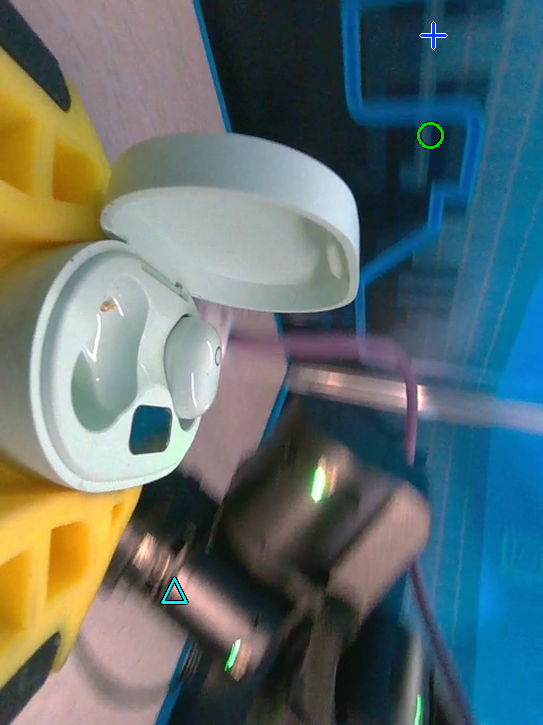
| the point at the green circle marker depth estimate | 508 mm |
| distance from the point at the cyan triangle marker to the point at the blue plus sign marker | 528 mm |
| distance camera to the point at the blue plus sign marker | 433 mm |
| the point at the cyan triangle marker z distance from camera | 179 mm |
